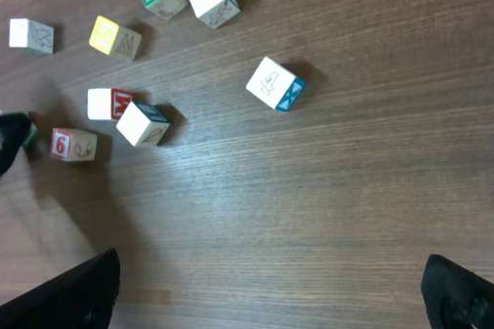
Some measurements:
the cube at pixel <143, 124> width across	4.0 centimetres
width across the block at pixel <275, 85>	3.8 centimetres
farther target (the block at pixel <275, 85>, the cube at pixel <143, 124>)	The cube
